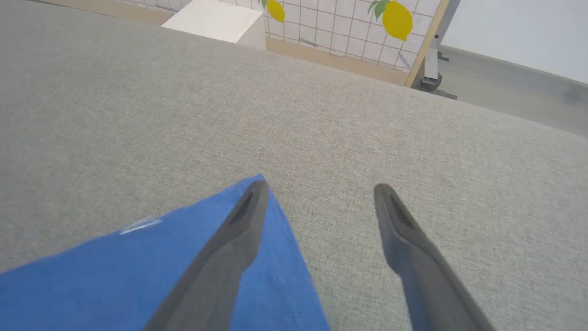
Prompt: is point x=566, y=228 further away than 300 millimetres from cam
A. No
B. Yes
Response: A

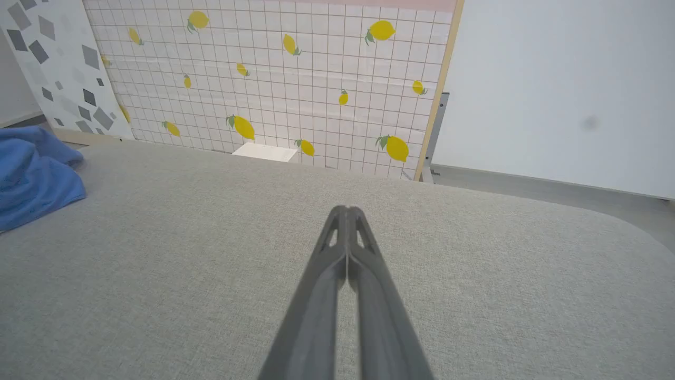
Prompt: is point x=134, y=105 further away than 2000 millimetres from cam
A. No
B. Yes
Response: A

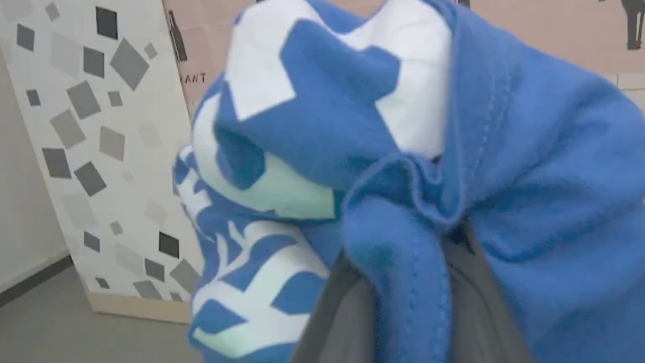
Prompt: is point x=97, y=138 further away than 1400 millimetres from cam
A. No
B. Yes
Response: A

